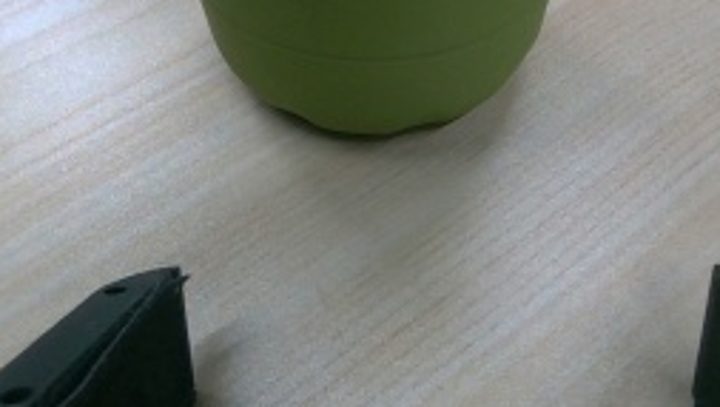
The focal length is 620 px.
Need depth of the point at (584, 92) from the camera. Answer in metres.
0.13 m
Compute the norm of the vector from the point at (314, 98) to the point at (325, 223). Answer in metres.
0.02 m
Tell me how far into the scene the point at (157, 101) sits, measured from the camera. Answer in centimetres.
14 cm
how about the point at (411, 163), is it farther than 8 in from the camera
no
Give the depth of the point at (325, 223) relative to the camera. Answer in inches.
5 in
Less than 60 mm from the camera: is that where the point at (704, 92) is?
no
